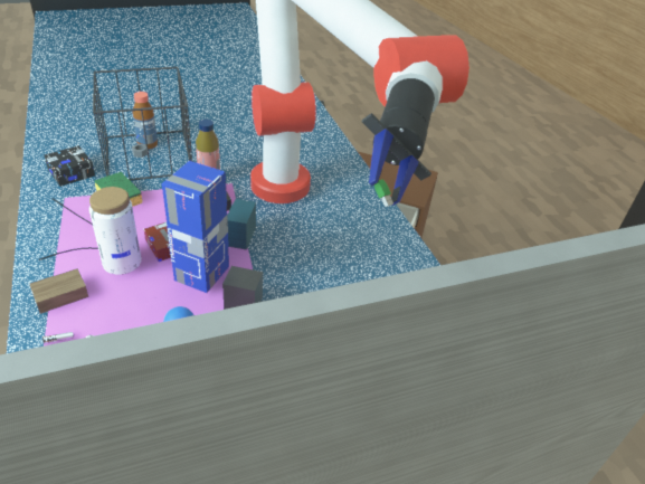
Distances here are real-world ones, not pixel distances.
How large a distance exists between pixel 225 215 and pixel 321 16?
0.370m

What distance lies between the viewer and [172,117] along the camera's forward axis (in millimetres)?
1440

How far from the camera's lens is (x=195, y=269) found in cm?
95.0

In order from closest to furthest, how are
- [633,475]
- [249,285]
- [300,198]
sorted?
[249,285] → [300,198] → [633,475]

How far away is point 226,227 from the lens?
964 mm

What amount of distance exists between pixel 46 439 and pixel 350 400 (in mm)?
214

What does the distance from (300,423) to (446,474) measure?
255mm

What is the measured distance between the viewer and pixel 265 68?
3.504 ft

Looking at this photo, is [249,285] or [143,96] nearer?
[249,285]

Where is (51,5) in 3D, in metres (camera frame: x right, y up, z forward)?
(-0.957, 0.838, 1.939)

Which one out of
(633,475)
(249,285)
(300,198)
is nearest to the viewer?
(249,285)

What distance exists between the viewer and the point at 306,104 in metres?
1.079

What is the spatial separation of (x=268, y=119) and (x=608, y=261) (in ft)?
2.474

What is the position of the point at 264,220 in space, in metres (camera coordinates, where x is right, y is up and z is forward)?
(-0.120, 0.044, 1.148)

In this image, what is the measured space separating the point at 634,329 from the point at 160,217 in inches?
34.28

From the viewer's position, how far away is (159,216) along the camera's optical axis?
1.127m

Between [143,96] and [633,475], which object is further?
[633,475]

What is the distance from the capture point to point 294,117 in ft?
3.547

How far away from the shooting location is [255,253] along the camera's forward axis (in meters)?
1.071

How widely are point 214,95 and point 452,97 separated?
35.16 inches

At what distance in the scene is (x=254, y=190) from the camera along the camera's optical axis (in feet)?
3.951

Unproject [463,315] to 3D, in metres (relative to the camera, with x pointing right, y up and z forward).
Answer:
(0.104, -0.054, 0.413)
